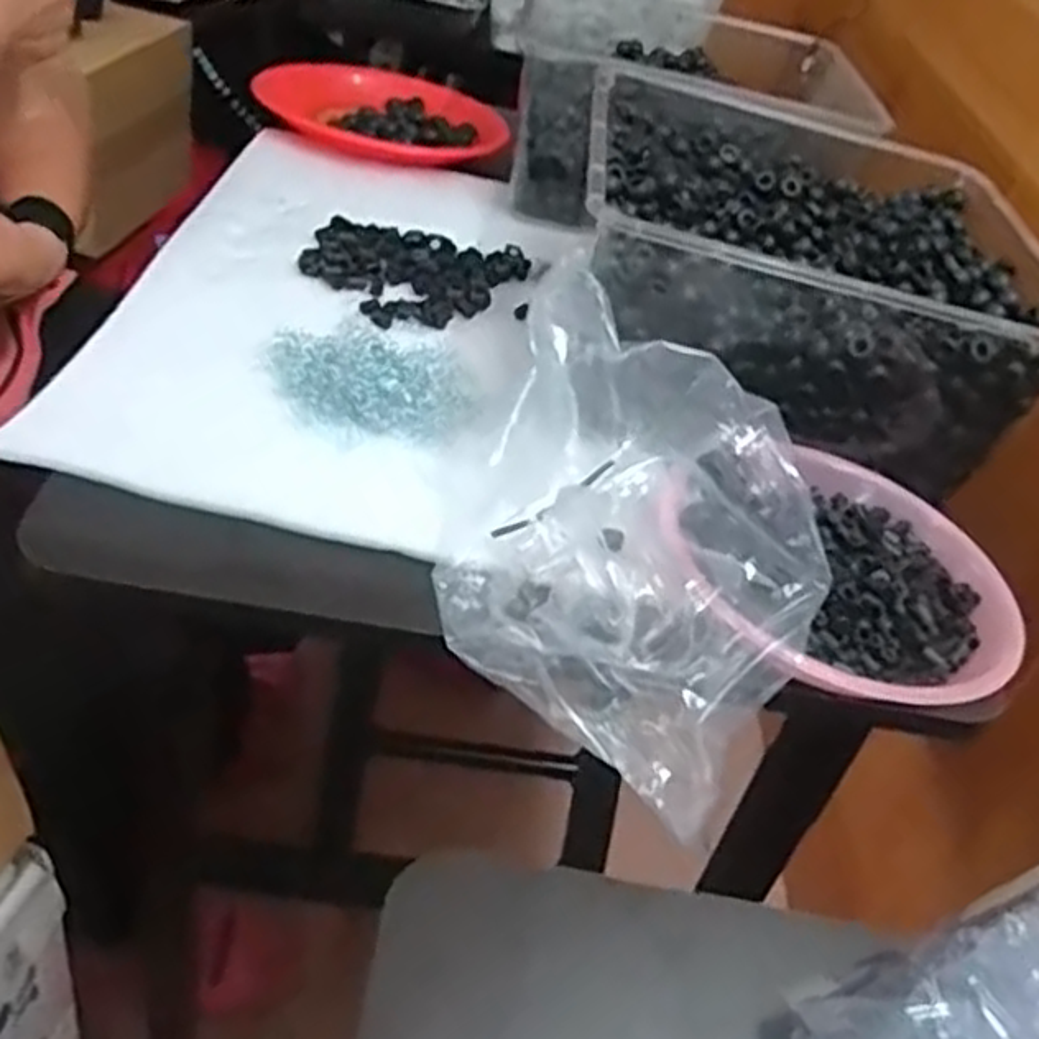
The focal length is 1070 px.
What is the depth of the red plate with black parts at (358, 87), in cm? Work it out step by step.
Endpoints: (249, 87), (510, 138)
Actual size ≈ 25.2 cm
Size in the image = √((510 − 249)² + (138 − 87)²) = 266 px
Depth = focal length × actual size / size in the image = 1070 × 25.2 / 266 = 101.4 cm
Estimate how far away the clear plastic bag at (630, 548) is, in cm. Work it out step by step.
Endpoints: (576, 255), (695, 841)
Actual size ≈ 29.0 cm
Size in the image = √((695 − 576)² + (841 − 255)²) = 598 px
Depth = focal length × actual size / size in the image = 1070 × 29.0 / 598 = 51.9 cm
